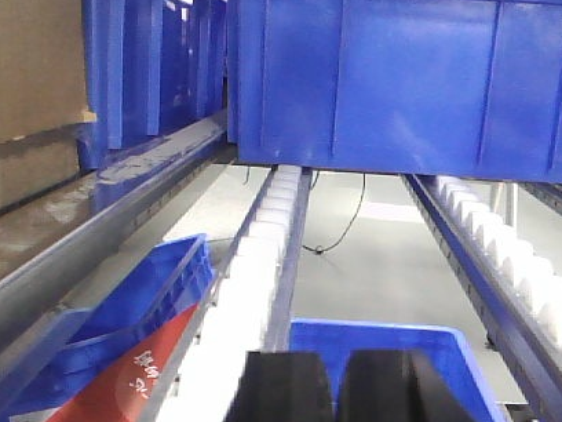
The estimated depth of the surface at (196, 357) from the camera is 10.5 inches.
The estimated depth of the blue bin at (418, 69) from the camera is 23.9 inches.
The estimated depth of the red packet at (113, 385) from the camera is 32.0 inches.
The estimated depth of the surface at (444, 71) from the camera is 23.8 inches.
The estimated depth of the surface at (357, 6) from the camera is 23.5 inches.
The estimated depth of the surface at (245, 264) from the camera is 14.7 inches.
